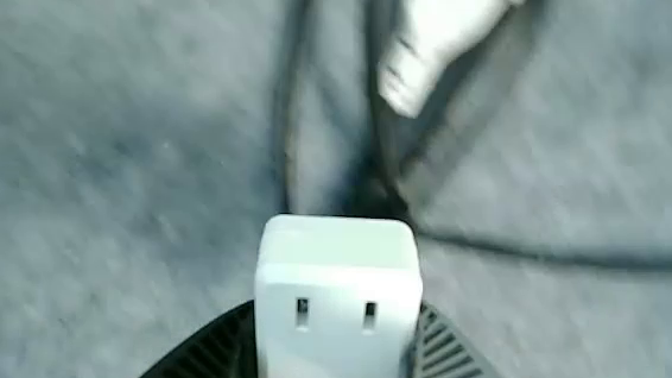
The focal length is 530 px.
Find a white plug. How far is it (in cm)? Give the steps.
Position in the image: (340, 283)
Opposite edges: (257, 328), (412, 335)
Size in the image = sqrt((412 - 257)^2 + (335 - 328)^2) = 155 px
Actual size ≈ 3.4 cm
Depth = focal length * actual size / size in the image = 530 * 3.4 / 155 = 11.6 cm
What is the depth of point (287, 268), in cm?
11.1
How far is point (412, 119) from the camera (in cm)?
16.3
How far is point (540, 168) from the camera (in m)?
0.166
